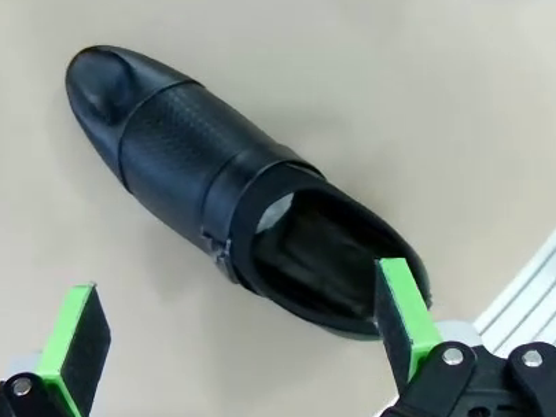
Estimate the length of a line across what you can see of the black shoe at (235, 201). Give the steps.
Physical span ≈ 7.3 cm
Opposite edges: (200, 247), (279, 144)
Apparent span = √((279 − 200)² + (247 − 144)²) = 130 px
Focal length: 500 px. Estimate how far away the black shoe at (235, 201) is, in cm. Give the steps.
Depth = focal length × physical span ÷ apparent span = 500 × 7.3 ÷ 130 = 28.1 cm
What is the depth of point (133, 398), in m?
0.33
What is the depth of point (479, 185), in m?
0.34
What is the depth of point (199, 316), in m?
0.34
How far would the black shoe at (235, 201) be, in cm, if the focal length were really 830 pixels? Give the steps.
Depth = focal length × physical span ÷ apparent span = 830 × 7.3 ÷ 130 = 46.6 cm
